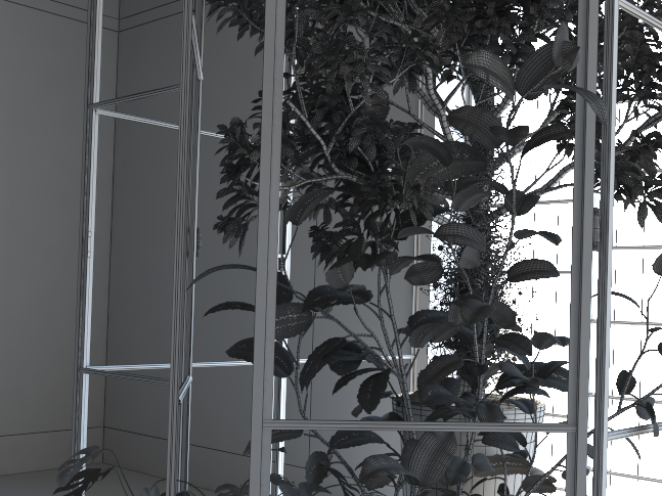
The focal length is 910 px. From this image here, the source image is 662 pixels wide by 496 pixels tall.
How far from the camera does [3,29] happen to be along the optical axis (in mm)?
7342

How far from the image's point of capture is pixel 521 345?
2275 millimetres

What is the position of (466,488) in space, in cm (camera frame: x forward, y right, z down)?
(321, 48, 86)

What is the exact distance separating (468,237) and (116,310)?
606 cm

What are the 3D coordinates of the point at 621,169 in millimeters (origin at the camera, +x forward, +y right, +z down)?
(2912, 938, -254)

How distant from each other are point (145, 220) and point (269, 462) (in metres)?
5.74

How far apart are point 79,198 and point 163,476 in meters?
2.43

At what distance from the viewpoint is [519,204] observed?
228 centimetres

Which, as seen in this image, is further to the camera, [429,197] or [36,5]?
[36,5]

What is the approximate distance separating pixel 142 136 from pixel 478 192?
5.61 meters

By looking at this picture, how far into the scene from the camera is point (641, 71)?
3227 millimetres

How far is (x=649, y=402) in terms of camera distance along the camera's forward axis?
242cm

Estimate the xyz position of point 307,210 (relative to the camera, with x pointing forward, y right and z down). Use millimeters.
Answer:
(3158, -81, -130)

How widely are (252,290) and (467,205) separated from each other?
164 inches

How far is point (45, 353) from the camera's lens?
24.7ft

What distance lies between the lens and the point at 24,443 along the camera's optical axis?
736 centimetres

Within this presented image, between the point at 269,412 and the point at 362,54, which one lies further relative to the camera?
the point at 362,54

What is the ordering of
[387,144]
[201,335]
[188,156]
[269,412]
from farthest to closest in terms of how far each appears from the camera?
[201,335] > [188,156] > [387,144] > [269,412]

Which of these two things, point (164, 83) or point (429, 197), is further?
point (164, 83)

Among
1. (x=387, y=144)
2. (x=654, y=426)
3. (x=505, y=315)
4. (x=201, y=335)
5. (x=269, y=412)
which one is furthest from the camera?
(x=201, y=335)

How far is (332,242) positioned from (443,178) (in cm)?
45

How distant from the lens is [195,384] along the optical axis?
7.05 metres

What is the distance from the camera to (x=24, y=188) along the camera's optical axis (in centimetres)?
743
